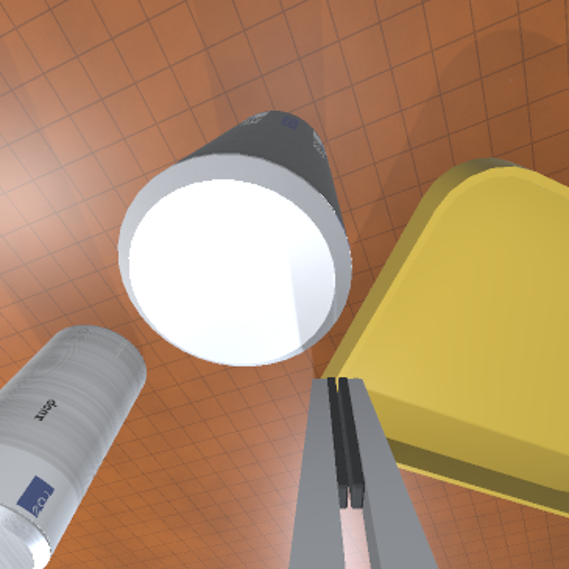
<question>How far do I shift left or right to line up with the can at pixel 240,245? Answer in centimetres.</question>
<answer>left 2.2</answer>
<question>Please report the left/right offset of the tray at pixel 533,345 from the gripper. Answer in centimetres.</question>
<answer>right 14.2</answer>
<question>I need to know whether the can at pixel 22,462 is less than 7 centimetres from the hand's fingertips.</question>
<answer>Nope.</answer>
<question>Must the end effector translate rightward to align with pixel 31,432?</question>
<answer>Nope.</answer>
<question>Sideways, where's pixel 212,365 compared to the fingertips? Answer in centimetres.</question>
<answer>left 7.1</answer>
